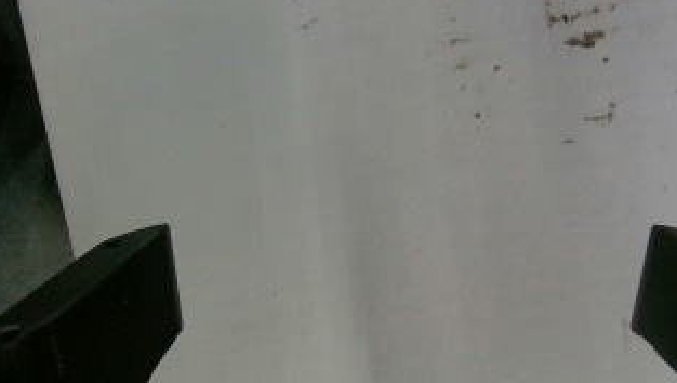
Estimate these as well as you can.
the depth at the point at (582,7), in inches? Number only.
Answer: 7.8
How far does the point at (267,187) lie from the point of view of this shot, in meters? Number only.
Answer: 0.209
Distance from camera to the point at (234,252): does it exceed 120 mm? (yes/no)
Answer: yes
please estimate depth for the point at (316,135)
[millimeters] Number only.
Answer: 207
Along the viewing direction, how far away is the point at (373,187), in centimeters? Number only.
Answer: 20.6
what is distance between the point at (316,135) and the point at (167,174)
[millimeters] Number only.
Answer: 68
